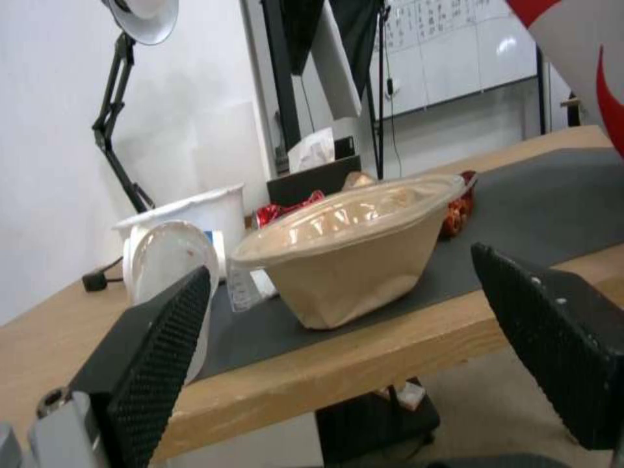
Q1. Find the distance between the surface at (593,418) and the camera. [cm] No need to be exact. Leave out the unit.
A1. 7

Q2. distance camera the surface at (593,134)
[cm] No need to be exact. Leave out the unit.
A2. 69

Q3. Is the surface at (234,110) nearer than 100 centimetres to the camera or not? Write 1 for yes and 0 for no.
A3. 1

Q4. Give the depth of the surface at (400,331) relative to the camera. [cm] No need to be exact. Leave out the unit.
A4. 24

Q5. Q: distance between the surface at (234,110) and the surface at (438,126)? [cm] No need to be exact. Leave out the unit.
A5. 272

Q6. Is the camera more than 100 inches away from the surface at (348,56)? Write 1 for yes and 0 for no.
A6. 0

